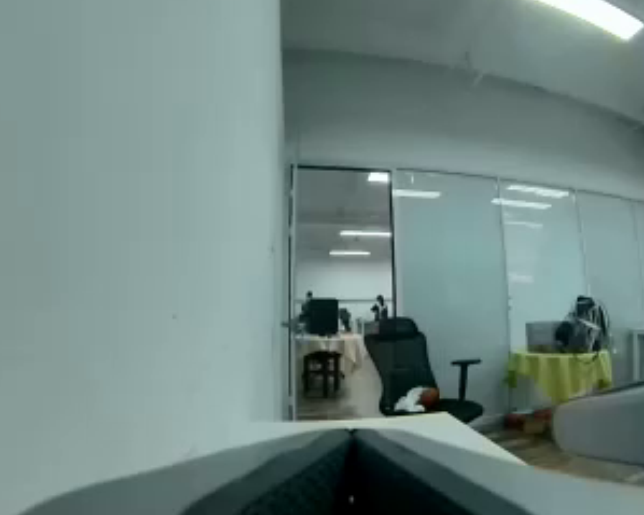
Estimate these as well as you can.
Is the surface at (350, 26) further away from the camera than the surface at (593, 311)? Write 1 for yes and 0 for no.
1

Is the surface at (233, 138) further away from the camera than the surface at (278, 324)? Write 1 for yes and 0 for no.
0

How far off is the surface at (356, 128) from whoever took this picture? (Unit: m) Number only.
2.72

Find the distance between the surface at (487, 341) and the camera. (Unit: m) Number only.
2.51

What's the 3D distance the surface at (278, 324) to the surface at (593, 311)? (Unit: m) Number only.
2.21

